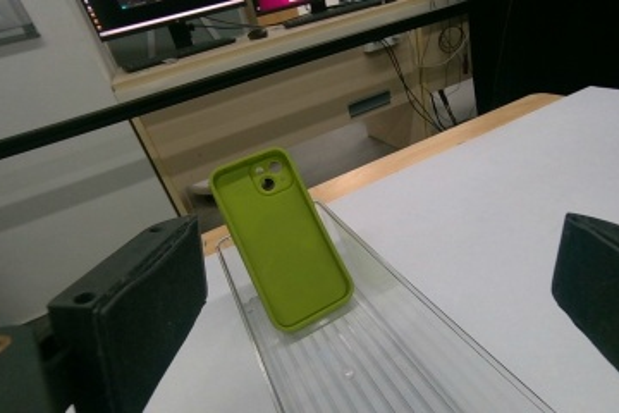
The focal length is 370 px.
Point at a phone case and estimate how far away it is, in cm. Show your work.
Location: (298, 271)
Edge pixels: (242, 160), (319, 316)
Apparent size = sqrt((319 - 242)^2 + (316 - 160)^2) = 174 px
True size: about 15.3 cm
Depth = focal length * true size / apparent size = 370 * 15.3 / 174 = 32.5 cm
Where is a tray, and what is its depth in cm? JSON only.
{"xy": [384, 357], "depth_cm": 27.2}
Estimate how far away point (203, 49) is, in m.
1.469
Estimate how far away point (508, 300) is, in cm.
29.3
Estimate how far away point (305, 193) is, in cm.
33.4
